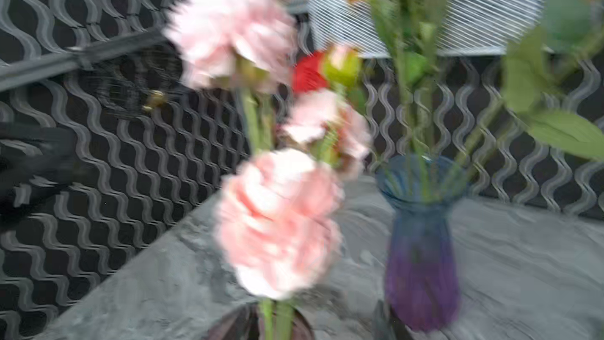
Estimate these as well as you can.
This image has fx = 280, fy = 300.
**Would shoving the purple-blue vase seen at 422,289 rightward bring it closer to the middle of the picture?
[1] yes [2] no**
2

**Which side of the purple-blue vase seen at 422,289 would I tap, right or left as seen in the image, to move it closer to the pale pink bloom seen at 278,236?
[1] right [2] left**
1

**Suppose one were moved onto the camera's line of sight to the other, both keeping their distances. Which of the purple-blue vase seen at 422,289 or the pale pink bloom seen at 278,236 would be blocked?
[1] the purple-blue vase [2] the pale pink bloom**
1

